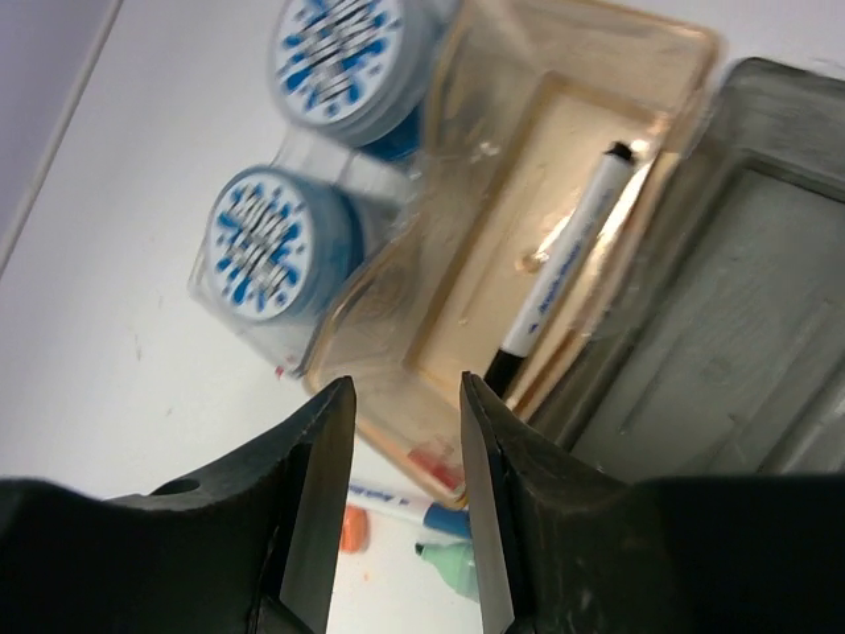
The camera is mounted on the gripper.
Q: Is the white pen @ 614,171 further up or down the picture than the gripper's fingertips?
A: up
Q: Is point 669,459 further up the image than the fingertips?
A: no
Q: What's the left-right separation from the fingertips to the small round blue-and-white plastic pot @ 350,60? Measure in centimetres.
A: 2 centimetres to the left
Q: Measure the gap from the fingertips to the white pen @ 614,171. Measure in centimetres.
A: 12 centimetres
